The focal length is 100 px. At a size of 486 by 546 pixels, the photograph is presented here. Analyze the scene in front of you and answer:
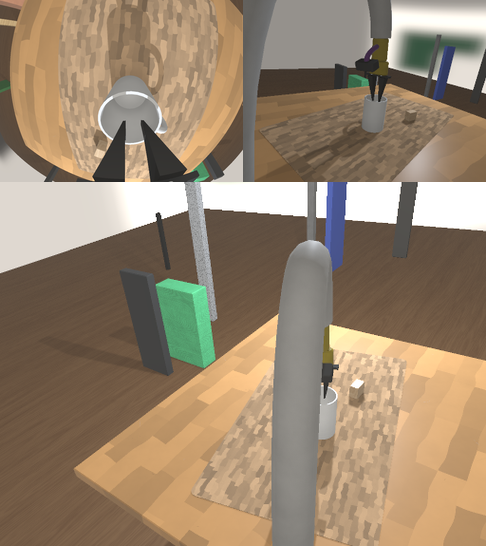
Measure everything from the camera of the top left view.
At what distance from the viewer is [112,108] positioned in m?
0.18

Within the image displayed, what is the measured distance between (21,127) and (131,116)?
20.34 inches

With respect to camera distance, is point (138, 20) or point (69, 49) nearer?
point (138, 20)

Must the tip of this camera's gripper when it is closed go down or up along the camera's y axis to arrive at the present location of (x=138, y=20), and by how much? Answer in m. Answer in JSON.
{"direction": "up", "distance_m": 0.175}

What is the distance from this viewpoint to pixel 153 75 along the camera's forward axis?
194mm

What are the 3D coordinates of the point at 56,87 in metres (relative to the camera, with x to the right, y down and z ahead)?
(-0.161, -0.008, 0.220)

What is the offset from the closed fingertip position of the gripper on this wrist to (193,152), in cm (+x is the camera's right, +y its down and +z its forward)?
(24.4, 18.2, 12.9)

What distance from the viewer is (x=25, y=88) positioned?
0.23m

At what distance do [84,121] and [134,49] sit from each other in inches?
7.97

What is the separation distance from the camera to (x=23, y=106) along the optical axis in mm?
256

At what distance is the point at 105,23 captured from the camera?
170 mm

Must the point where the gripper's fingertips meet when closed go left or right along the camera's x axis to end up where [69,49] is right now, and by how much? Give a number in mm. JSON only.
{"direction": "left", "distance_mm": 128}

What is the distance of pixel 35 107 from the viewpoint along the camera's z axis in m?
0.25

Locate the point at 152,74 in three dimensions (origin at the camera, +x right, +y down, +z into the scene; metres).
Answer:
(0.060, -0.032, 0.194)

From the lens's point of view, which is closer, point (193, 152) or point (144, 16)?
point (144, 16)

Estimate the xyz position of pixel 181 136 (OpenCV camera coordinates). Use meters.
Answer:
(0.166, 0.126, 0.234)

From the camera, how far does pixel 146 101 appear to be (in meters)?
0.19

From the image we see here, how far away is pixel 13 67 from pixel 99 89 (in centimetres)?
34.9

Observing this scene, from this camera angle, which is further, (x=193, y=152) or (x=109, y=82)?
(x=193, y=152)

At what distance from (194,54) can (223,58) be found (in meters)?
0.11

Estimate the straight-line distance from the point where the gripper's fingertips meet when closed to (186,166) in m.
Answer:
0.40

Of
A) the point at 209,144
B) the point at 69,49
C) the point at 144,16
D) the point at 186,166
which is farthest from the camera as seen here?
the point at 186,166

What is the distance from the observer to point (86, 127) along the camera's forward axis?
0.803 feet

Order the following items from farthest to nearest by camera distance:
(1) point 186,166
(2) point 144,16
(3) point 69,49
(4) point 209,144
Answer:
(1) point 186,166, (4) point 209,144, (3) point 69,49, (2) point 144,16

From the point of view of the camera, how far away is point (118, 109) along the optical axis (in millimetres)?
197

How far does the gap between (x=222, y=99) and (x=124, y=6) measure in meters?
0.34

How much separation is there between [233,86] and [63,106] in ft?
1.61
